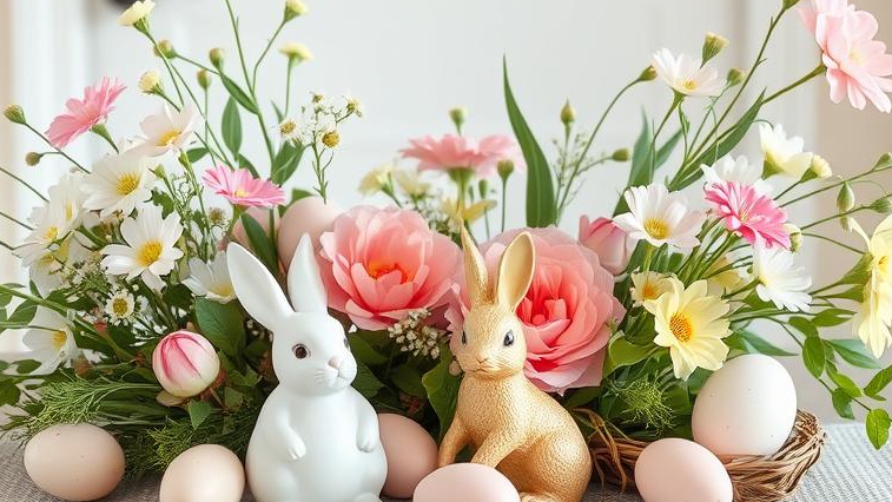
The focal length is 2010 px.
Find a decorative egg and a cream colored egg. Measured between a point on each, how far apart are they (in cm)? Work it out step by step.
Decorative egg: at (74, 462), depth ≈ 116.2 cm
Cream colored egg: at (746, 408), depth ≈ 114.6 cm
Difference in the image plane ≈ 38.8 cm
Depth difference = 116.2 - 114.6 = 1.6 cm
Total distance = sqrt(difference in the image plane^2 + depth difference^2) = sqrt(38.8^2 + 1.6^2) = 38.8 cm
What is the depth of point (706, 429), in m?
1.153
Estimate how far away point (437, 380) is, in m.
1.178
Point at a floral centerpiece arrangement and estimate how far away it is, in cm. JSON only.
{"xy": [398, 246], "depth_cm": 117.2}
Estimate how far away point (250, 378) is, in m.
1.179
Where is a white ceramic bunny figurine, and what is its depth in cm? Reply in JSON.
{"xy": [308, 403], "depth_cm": 112.3}
